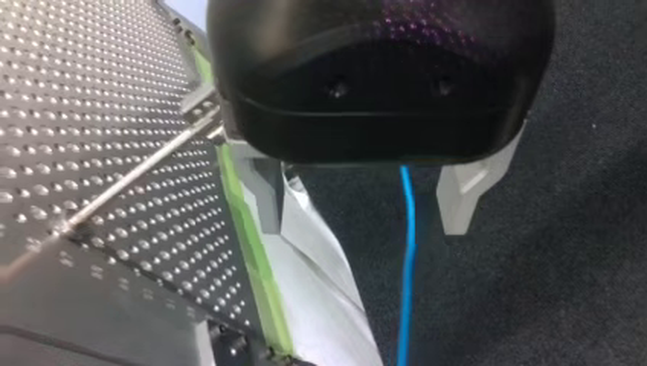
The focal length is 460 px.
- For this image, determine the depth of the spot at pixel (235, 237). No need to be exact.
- 49 cm
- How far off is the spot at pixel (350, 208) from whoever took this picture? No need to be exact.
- 95 cm
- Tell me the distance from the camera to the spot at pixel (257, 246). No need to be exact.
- 52 cm
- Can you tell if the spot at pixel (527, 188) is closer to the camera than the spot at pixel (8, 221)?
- no
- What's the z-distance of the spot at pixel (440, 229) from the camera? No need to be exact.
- 84 cm
